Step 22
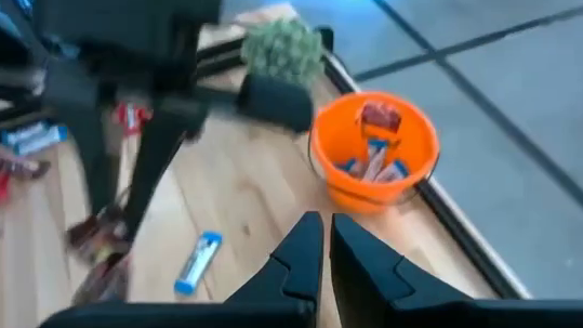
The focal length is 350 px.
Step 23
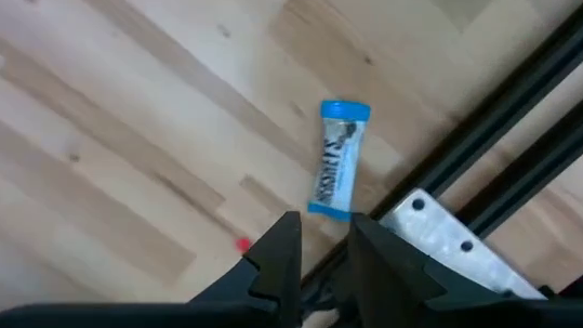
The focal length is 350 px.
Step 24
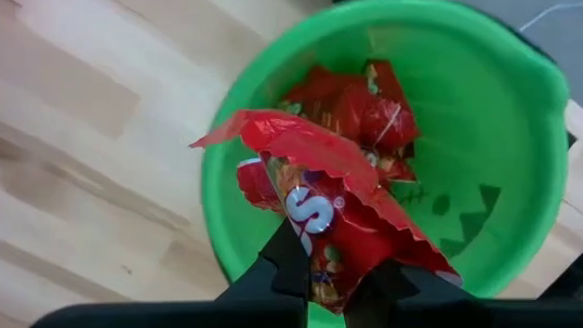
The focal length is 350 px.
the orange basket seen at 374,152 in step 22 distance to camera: 56.1 cm
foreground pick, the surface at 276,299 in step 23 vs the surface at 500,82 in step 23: The surface at 276,299 in step 23
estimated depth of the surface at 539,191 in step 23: 25.3 cm
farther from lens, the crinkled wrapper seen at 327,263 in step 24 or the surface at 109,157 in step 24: The surface at 109,157 in step 24
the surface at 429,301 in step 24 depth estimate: 5.8 cm
